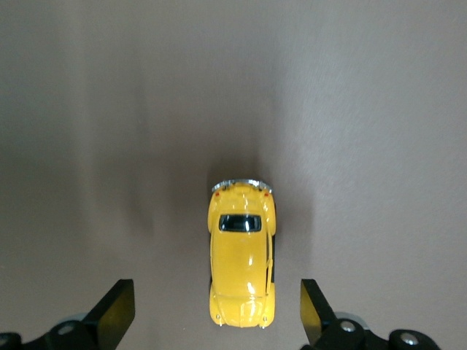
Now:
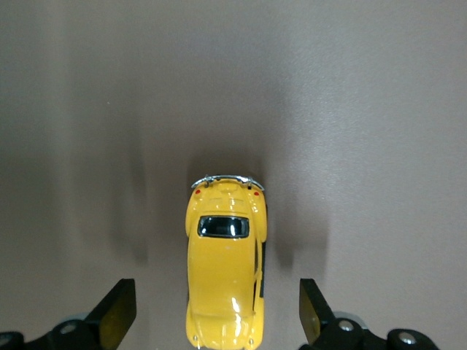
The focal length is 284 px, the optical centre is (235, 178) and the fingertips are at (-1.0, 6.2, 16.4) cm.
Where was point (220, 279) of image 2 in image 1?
[238, 266]
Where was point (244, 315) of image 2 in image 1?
[258, 295]
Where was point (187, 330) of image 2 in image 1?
[210, 310]
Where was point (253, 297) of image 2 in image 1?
[266, 282]
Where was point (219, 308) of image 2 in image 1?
[237, 291]
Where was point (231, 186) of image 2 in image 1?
[245, 189]
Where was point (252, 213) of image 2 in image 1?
[263, 211]
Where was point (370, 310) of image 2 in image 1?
[366, 292]
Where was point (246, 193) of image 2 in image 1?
[257, 195]
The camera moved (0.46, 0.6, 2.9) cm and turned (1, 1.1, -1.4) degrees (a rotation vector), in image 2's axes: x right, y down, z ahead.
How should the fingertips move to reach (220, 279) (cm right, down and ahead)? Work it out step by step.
Same point in image 1: (238, 266)
Lens distortion: small
With the camera's turn undone = (238, 266) rotated by (-1, -1.1, 1.4) degrees = (230, 271)
Disparity in x = 230 - 220 = 10 px
Pixels from centre = 230 - 235 = -5 px
Depth = (focal length * move right - pixels from centre * move ahead) / disparity = (284 * 0.46 - (-5) * 2.9) / 10 = (130.64 - (-14.5)) / 10 = 145.14 / 10 = 14.5 cm
Right of the camera = (x - centre x) * depth / focal length = (220 - 235) * 14.5 / 284 = -0.8 cm
Down from the camera = (y - centre y) * depth / focal length = (279 - 178) * 14.5 / 284 = 5.2 cm
From the fingertips = (right, down, depth) - fingertips = (-0.8, 5.2, 14.5) - (-1.0, 6.2, 16.4) = (0.2, -1.0, -1.9) cm
Is that point where the fingertips would close? maybe
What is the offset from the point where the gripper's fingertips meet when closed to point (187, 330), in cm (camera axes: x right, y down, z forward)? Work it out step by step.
Same point in image 1: (210, 310)
Lens distortion: small
With the camera's turn undone = (210, 310) rotated by (-1, -1.1, 1.4) degrees = (201, 316)
Disparity in x = 201 - 187 = 14 px
Pixels from centre = 201 - 235 = -34 px
Depth = (focal length * move right - pixels from centre * move ahead) / disparity = (284 * 0.46 - (-34) * 2.9) / 14 = (130.64 - (-98.6)) / 14 = 229.24 / 14 = 16.4 cm
Right of the camera = (x - centre x) * depth / focal length = (187 - 235) * 16.4 / 284 = -2.8 cm
Down from the camera = (y - centre y) * depth / focal length = (330 - 178) * 16.4 / 284 = 8.8 cm
From the fingertips = (right, down, depth) - fingertips = (-2.8, 8.8, 16.4) - (-1.0, 6.2, 16.4) = (-1.8, 2.6, 0.0) cm
Is that point where the fingertips would close? no
